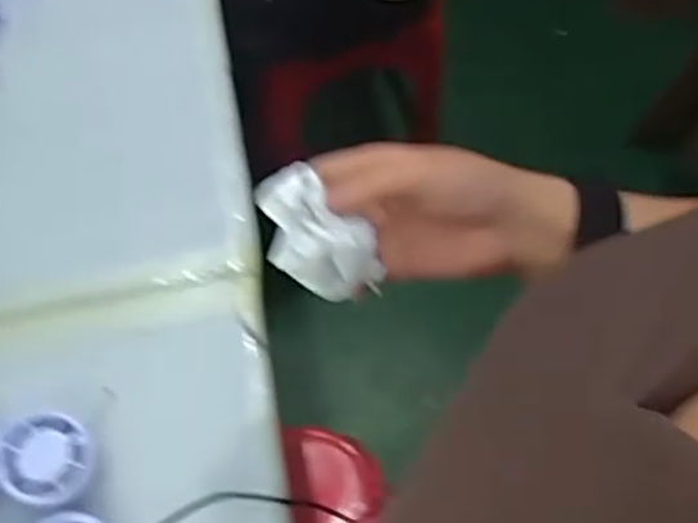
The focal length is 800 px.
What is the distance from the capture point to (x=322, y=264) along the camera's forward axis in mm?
353

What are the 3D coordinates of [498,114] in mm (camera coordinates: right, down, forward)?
(306, -303, 1650)

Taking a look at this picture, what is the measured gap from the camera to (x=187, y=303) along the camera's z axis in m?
0.585

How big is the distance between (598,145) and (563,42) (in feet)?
0.730

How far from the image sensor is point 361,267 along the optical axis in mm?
361

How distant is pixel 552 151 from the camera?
1672 mm

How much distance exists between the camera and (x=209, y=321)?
58.5 centimetres

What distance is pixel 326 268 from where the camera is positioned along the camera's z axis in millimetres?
355

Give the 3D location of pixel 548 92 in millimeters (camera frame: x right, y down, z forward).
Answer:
(404, -344, 1636)

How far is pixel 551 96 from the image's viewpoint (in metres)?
1.638

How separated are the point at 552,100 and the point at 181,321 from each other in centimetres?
124.1

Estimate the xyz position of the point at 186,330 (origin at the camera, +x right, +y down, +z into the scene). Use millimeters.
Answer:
(-119, 50, 582)

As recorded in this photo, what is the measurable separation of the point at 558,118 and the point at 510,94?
112 mm

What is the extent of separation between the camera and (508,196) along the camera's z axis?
37.2 centimetres

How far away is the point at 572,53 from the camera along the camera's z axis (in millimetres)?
1607

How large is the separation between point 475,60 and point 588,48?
0.731ft

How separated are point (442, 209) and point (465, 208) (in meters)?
0.011
